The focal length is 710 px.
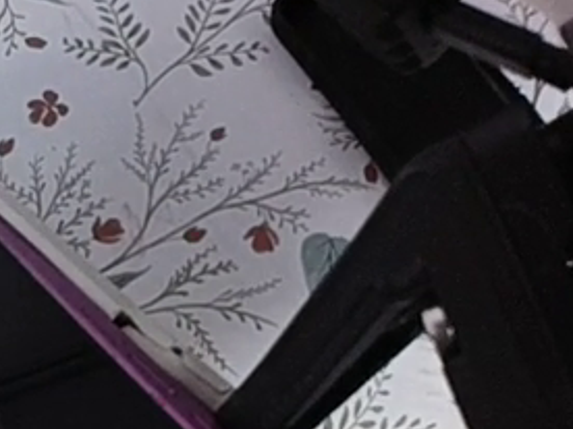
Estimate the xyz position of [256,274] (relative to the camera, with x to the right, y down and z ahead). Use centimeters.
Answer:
(-1.1, 2.1, 24.9)

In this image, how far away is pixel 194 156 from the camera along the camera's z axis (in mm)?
267

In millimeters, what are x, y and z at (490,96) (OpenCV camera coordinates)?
(89, -50, 295)

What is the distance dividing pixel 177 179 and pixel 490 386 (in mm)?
194

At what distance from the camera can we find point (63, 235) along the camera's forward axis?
245 mm

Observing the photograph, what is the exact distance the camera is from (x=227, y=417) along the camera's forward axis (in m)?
0.108

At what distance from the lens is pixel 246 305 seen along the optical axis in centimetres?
24.3

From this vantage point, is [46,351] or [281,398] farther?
[46,351]

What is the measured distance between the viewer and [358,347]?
0.101m

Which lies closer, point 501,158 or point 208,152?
point 501,158

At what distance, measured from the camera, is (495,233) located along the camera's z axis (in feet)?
0.269

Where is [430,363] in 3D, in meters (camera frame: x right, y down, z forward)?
(0.052, 0.051, 0.243)

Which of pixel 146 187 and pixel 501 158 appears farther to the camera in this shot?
pixel 146 187

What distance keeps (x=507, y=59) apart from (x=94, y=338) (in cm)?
8.4

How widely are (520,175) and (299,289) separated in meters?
0.171

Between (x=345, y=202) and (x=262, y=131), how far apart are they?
0.043 metres

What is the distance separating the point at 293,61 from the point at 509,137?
221 millimetres

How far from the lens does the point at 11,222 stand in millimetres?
139

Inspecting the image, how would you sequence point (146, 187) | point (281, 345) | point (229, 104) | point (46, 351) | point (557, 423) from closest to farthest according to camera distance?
point (557, 423) < point (281, 345) < point (46, 351) < point (146, 187) < point (229, 104)

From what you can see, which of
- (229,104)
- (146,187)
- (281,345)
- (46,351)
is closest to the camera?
(281,345)

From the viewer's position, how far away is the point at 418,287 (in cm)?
9.0

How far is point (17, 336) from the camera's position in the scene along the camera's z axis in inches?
5.08
